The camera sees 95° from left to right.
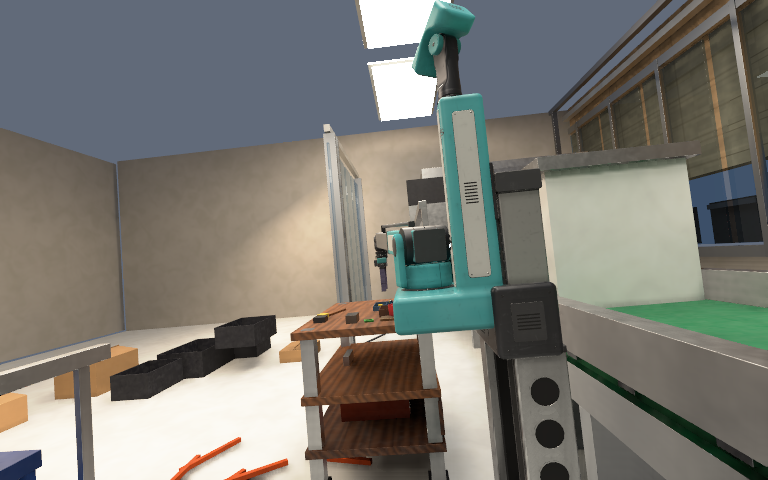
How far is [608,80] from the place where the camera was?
6.105 metres

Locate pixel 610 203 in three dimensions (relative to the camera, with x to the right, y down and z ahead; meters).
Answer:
(1.317, -0.212, 2.055)

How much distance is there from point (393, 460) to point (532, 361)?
1624 millimetres

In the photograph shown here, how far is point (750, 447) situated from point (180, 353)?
4726 mm

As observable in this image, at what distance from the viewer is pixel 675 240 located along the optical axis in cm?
202.2

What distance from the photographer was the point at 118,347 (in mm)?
4315

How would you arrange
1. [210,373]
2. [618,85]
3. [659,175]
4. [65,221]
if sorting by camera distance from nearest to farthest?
[659,175] → [210,373] → [618,85] → [65,221]

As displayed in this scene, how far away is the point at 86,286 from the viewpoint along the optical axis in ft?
25.821

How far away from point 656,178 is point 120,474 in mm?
3684

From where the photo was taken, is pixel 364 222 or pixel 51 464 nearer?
pixel 51 464

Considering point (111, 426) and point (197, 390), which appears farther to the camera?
point (197, 390)

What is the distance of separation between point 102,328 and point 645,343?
10.383 m

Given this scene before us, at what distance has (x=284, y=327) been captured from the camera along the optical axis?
7.010 metres

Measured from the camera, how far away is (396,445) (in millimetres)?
1737

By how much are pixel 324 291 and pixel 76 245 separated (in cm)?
546.3

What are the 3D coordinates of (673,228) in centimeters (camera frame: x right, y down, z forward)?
(166.0, -6.6, 202.6)

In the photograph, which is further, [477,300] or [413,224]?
[413,224]

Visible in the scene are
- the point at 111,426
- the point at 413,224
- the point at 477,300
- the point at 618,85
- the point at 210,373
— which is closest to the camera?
the point at 477,300

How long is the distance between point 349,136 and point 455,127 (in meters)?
7.977

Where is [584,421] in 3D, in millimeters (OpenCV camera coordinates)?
(877, 794, 1546)

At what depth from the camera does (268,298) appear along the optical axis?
27.586ft

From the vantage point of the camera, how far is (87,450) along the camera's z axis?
112.2 cm

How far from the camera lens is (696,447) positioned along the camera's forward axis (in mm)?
792
